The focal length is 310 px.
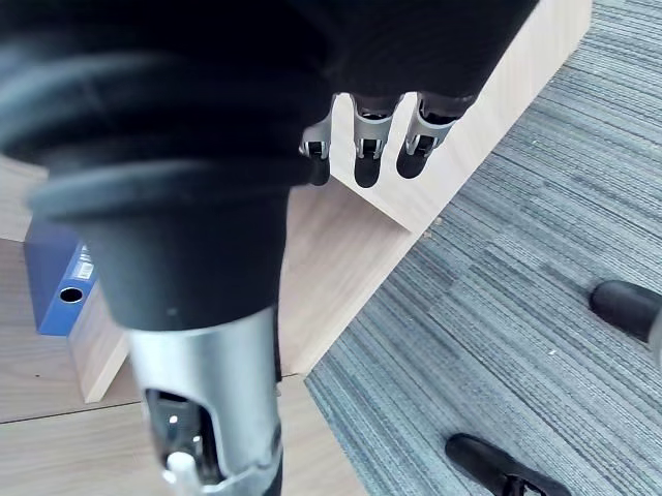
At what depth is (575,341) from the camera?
484mm

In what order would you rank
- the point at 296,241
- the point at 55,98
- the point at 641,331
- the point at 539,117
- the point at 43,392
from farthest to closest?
the point at 296,241 → the point at 539,117 → the point at 641,331 → the point at 43,392 → the point at 55,98

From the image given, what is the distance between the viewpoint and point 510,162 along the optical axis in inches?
23.16

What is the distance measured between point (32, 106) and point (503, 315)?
0.632 metres

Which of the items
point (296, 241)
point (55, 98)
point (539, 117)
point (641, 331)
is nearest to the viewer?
point (55, 98)

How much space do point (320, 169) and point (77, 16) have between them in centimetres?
12.6

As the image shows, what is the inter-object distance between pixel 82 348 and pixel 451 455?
0.604 m

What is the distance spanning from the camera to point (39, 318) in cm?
41.0

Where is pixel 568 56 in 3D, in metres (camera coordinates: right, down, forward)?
(0.442, -0.365, 0.545)

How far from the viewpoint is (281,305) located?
76.1 centimetres

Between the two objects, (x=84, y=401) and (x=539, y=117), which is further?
(x=539, y=117)

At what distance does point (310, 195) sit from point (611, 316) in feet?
1.985

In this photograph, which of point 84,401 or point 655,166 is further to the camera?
point 655,166

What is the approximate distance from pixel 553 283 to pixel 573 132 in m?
0.267

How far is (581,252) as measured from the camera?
1.639 feet

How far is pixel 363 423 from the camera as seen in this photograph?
65.9cm

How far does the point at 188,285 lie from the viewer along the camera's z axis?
5.1cm

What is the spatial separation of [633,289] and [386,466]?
52.0cm

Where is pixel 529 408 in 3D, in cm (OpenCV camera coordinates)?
(33.6, 24.2, 50.2)

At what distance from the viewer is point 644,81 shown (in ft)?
1.596

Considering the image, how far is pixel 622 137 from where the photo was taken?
1.620 ft

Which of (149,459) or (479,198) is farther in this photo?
(479,198)

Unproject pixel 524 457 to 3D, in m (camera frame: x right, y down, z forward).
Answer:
(0.325, 0.316, 0.492)
